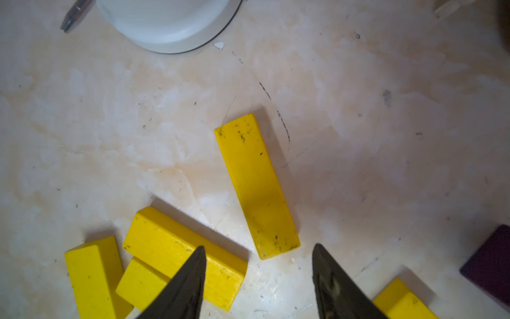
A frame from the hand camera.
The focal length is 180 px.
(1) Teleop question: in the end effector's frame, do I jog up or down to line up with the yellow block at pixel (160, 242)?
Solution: Move the gripper down.
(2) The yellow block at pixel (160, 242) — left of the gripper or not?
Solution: yes
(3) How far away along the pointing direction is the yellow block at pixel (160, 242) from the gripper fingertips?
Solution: 2.8 cm ahead.
